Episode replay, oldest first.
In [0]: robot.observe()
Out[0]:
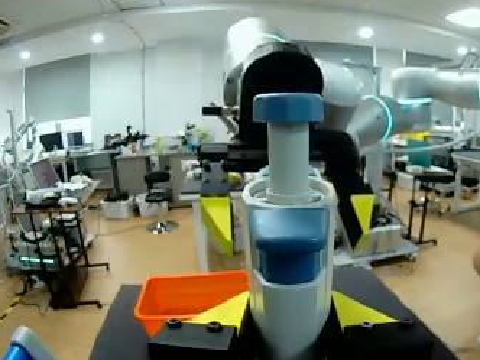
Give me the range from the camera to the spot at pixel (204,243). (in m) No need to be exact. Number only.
1.9
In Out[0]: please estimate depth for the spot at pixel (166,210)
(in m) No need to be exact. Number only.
3.8
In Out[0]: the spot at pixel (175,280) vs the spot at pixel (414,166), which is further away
spot at pixel (414,166)
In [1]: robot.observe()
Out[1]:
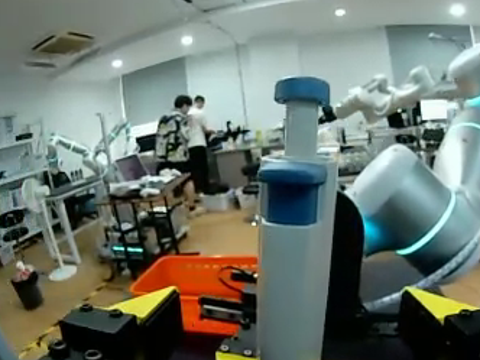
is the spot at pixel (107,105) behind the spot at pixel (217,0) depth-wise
Yes
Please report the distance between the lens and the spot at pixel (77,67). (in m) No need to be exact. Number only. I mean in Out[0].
5.0
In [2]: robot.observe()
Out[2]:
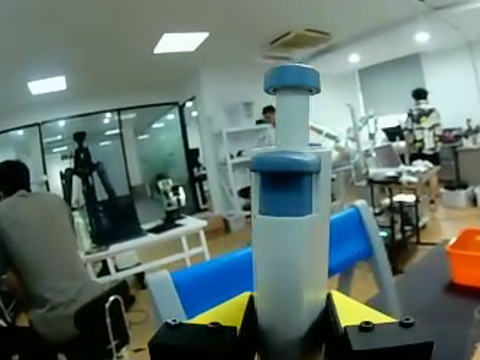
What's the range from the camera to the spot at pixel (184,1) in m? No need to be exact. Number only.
2.6
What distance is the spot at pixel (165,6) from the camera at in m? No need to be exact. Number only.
2.6
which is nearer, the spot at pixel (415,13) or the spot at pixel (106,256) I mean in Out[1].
spot at pixel (106,256)
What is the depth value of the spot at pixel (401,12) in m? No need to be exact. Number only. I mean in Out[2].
3.1
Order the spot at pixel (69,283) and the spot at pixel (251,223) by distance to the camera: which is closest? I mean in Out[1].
spot at pixel (69,283)
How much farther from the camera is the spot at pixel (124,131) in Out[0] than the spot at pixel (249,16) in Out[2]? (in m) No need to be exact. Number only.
2.1
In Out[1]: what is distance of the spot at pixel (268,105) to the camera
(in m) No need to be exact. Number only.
5.2
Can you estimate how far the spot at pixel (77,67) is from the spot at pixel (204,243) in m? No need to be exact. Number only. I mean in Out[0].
4.9
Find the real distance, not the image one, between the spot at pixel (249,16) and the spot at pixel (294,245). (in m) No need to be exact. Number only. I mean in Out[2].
3.6
